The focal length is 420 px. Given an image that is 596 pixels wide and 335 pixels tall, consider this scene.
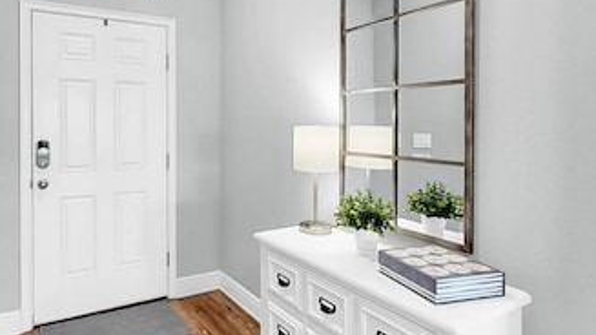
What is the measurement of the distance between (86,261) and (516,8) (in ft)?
8.63

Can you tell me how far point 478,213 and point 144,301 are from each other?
2.25 meters

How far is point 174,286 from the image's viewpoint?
2983 millimetres

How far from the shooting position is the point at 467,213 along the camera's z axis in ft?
5.29

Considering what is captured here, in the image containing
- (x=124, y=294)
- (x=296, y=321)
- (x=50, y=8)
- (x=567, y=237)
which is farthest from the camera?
(x=124, y=294)

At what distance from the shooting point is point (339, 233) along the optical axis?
6.77 ft

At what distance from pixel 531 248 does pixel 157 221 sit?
2216mm

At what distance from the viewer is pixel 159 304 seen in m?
2.87

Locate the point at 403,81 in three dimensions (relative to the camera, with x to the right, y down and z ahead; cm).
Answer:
(40, -36, 179)

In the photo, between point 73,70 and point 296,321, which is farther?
point 73,70

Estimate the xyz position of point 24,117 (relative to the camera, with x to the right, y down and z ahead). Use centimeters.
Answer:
(-168, -30, 225)

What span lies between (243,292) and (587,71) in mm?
2263

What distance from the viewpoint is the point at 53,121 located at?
238 cm

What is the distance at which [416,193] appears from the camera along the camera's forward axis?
179cm

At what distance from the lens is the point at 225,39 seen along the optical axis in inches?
117

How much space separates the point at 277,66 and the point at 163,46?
899 millimetres

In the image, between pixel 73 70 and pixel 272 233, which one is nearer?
pixel 272 233

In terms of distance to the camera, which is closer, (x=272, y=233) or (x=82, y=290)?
(x=272, y=233)

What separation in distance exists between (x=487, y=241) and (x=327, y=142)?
0.73m

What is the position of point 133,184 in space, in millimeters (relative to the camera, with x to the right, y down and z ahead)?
(-1162, 118, 2760)

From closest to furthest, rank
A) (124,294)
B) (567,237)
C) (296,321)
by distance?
(567,237), (296,321), (124,294)

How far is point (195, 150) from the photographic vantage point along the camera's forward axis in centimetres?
301

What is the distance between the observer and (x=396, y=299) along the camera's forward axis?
1.34m
